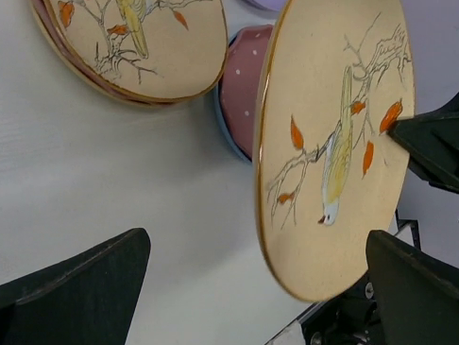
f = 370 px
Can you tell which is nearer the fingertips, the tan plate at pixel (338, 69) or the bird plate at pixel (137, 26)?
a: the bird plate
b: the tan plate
b: the tan plate
